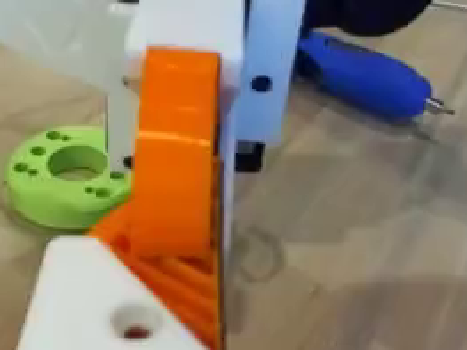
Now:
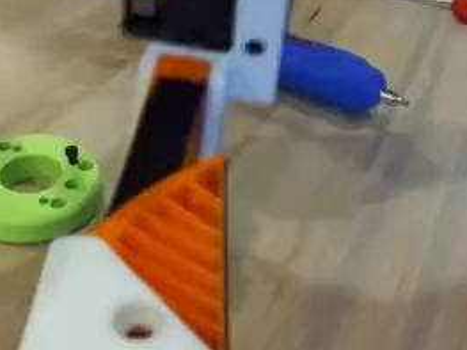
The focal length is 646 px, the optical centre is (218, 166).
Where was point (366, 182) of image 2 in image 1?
[408, 188]
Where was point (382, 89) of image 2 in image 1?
[428, 98]
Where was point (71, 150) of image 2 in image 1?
hidden
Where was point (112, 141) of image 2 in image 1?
hidden
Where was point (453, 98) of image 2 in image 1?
out of view
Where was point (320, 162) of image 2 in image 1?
[362, 167]
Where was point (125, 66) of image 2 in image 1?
hidden
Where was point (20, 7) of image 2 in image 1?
hidden
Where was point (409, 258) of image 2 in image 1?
[448, 267]
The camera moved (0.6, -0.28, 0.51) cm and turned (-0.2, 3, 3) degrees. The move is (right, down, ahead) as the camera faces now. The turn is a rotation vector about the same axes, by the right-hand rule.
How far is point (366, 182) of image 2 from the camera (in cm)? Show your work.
Same point in image 1: (408, 188)
Lens distortion: small
Corrected for the turn = (408, 188) rotated by (0.2, -3, -3) degrees = (373, 176)
Shift in x = 373 - 366 = 7 px, too small to triangulate
Estimated depth ~ 46.5 cm
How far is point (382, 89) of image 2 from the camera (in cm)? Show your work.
Same point in image 1: (428, 98)
Lens distortion: small
Corrected for the turn = (428, 98) rotated by (0.2, -3, -3) degrees = (387, 87)
Shift in x = 387 - 382 = 5 px, too small to triangulate
Estimated depth ~ 51.9 cm
